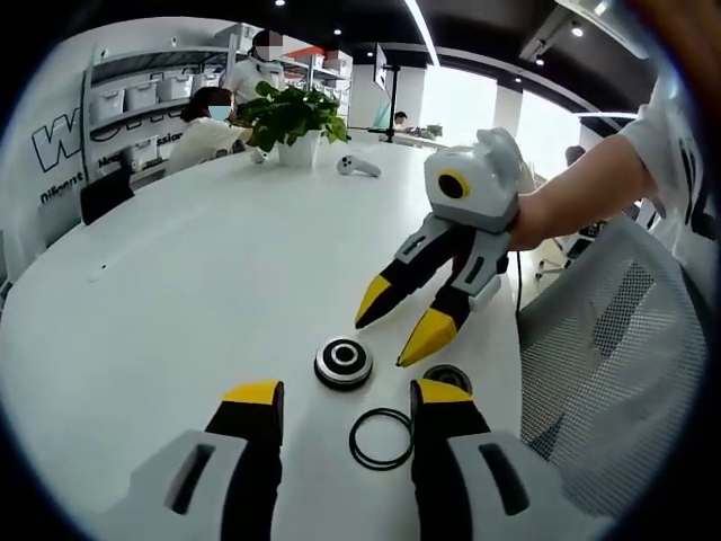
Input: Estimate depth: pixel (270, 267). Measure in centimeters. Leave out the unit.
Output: 27.6
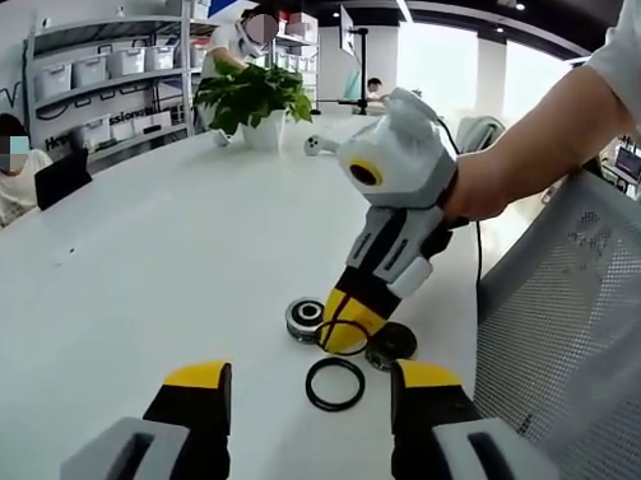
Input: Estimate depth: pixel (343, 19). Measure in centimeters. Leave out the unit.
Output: 148.2
